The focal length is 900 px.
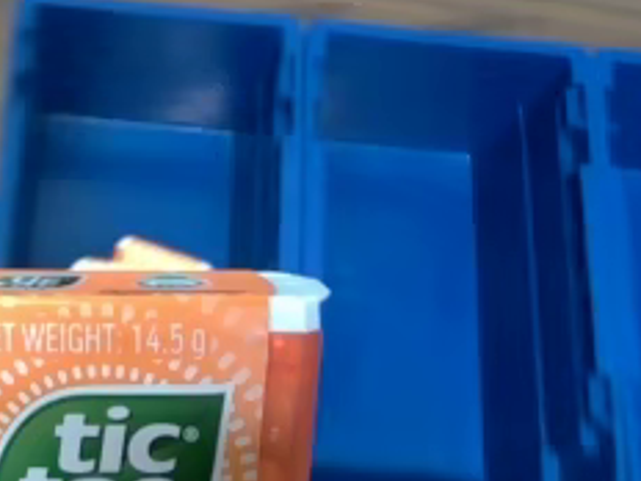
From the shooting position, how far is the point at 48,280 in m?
0.074

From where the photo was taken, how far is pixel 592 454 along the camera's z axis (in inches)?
12.15

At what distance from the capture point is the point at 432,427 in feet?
1.205

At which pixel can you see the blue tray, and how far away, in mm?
(302, 98), 304 mm

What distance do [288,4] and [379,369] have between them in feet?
0.548

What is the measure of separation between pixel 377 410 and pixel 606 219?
0.109 meters

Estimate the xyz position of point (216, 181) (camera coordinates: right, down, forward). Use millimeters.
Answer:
(-44, -25, 374)

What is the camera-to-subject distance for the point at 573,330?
32.1 cm

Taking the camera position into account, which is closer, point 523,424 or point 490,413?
point 523,424

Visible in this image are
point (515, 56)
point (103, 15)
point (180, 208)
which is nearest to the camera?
point (103, 15)

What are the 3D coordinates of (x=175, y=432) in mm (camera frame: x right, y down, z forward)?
(-12, 16, 75)

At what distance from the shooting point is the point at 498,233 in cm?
37.7

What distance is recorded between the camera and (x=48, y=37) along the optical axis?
307 mm

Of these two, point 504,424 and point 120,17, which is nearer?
point 120,17

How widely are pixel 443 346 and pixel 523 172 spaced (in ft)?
0.244

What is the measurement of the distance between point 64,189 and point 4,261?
3.71 inches

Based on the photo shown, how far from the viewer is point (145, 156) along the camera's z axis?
0.368m

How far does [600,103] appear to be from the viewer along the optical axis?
13.30 inches
